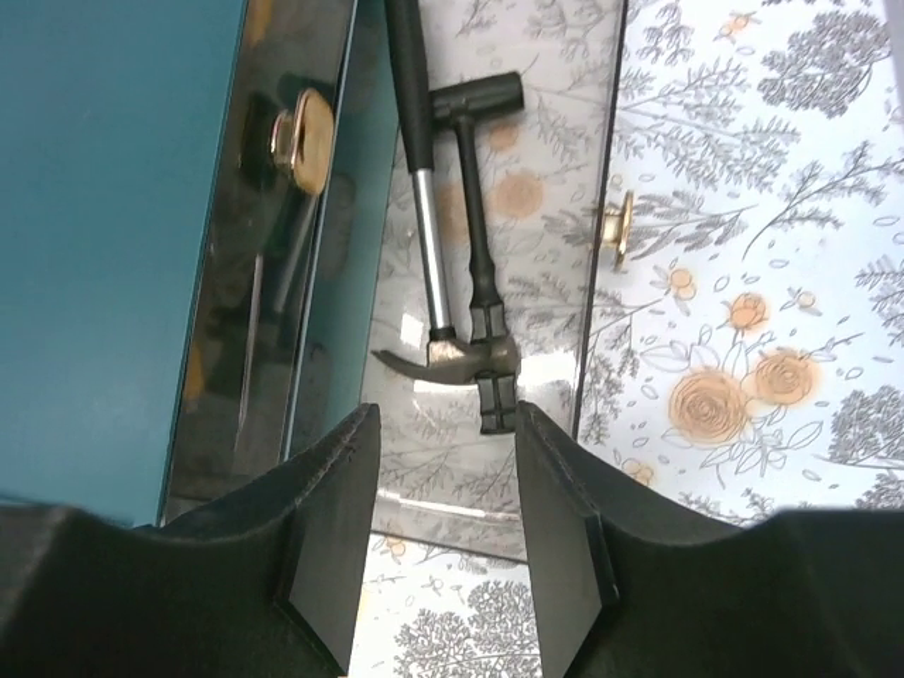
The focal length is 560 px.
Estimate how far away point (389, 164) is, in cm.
34.8
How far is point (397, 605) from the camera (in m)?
0.322
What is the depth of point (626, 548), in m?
0.054
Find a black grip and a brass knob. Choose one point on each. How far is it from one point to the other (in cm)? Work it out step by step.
Black grip: pixel (413, 140), depth ≈ 30.4 cm
Brass knob: pixel (302, 133), depth ≈ 21.6 cm
Difference in the image plane ≈ 4.7 cm
Depth difference = 30.4 - 21.6 = 8.8 cm
Distance = √(difference in the image plane² + depth difference²) = √(4.7² + 8.8²) = 10.0 cm
